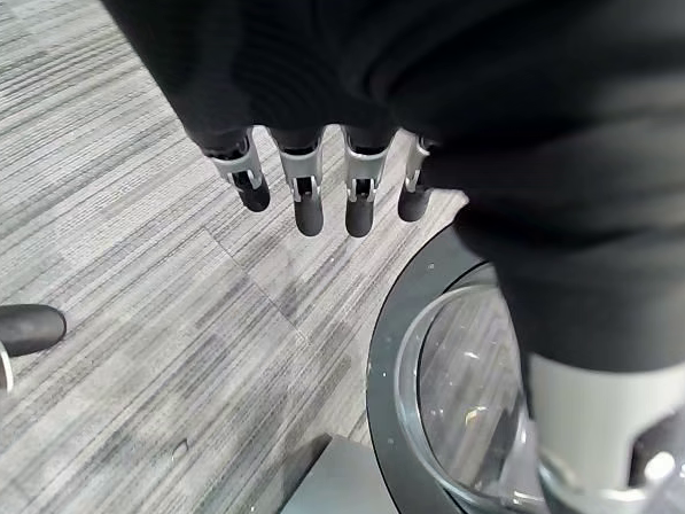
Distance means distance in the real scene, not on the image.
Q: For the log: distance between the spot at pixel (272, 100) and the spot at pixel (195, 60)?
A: roughly 1.8 centimetres
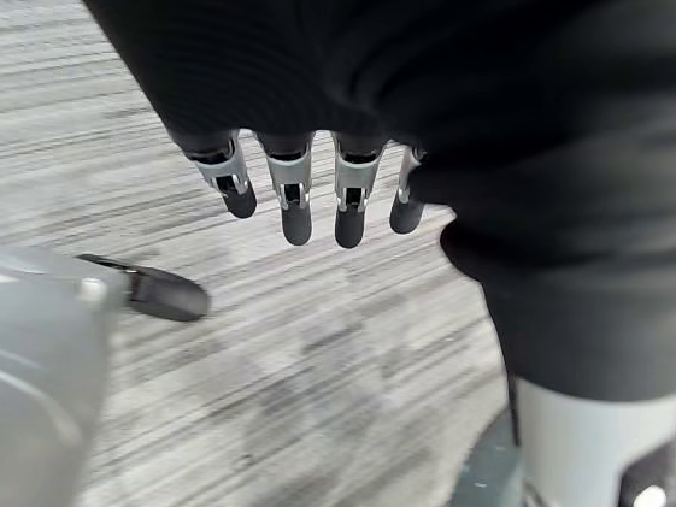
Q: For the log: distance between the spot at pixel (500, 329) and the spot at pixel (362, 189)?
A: roughly 9.5 centimetres
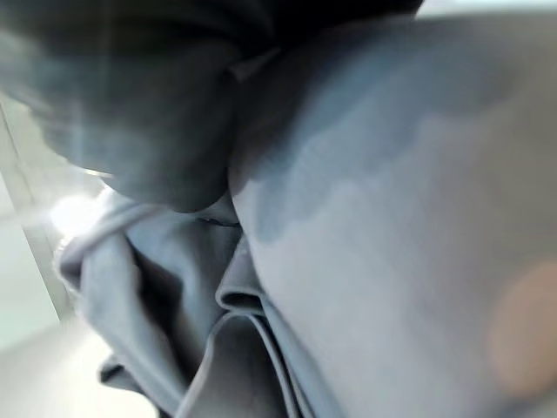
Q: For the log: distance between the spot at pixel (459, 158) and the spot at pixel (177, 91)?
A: roughly 6.1 centimetres
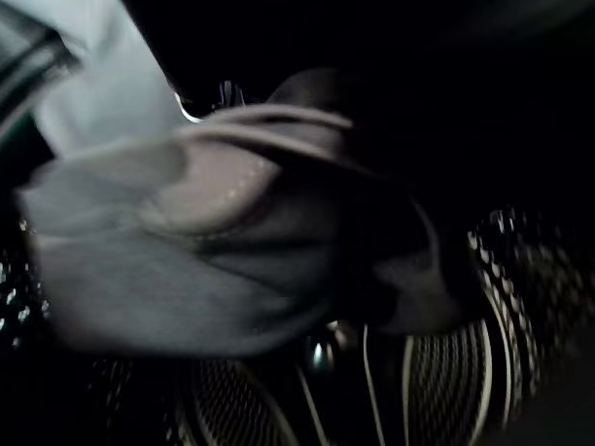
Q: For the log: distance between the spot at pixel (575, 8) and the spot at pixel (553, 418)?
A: roughly 7.8 centimetres
